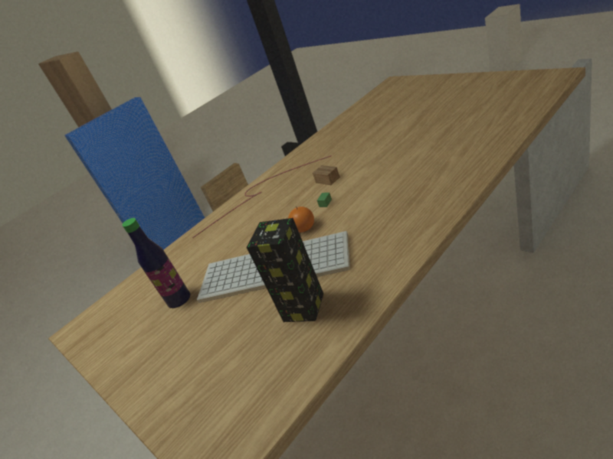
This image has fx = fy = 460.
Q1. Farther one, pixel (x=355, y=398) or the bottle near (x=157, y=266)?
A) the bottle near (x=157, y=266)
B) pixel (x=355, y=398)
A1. B)

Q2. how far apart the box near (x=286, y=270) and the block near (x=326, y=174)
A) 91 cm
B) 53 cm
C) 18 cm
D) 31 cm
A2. B)

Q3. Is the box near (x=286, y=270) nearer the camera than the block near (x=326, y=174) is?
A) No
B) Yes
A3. B)

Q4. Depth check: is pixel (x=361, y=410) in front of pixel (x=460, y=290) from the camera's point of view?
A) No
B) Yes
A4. B)

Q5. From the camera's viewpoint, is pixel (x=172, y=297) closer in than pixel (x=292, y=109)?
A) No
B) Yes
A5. B)

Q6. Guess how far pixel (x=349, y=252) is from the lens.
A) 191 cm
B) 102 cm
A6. B)

